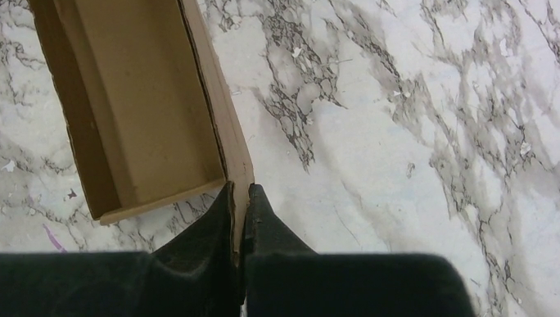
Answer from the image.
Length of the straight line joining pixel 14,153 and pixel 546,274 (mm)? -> About 413 mm.
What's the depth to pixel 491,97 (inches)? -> Roughly 11.9 in from the viewpoint.
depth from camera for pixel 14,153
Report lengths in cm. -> Looks like 23.5 cm.
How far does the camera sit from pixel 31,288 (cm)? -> Pixel 31,288 sits about 3.1 cm away.
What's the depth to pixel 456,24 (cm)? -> Roughly 30.1 cm from the viewpoint.
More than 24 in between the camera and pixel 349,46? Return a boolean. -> False
